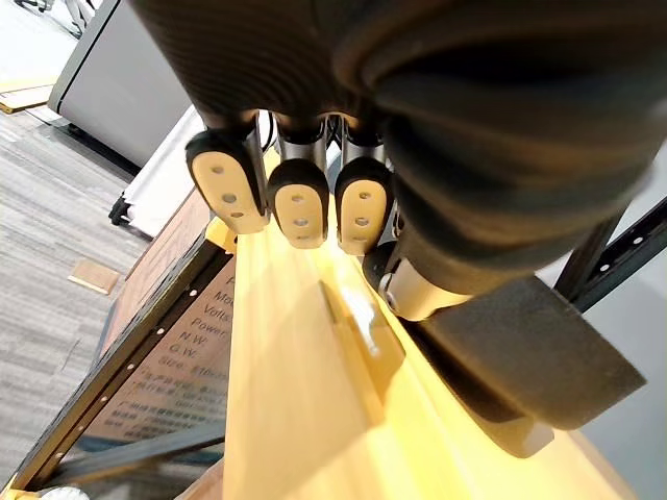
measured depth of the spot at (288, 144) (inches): 4.0
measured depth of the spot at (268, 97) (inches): 2.8
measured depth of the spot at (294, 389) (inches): 4.8
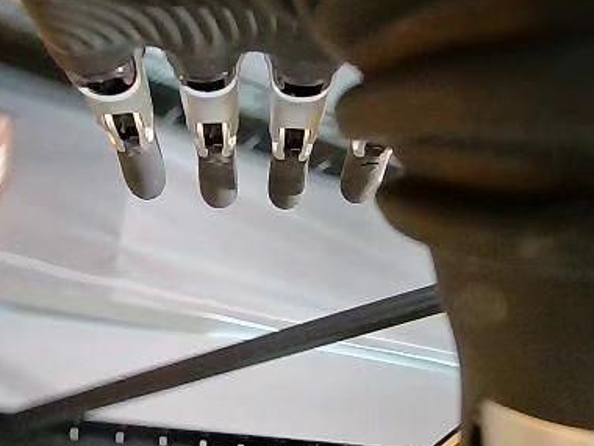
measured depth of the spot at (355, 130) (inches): 2.8
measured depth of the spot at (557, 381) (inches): 2.1
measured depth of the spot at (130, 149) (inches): 6.3
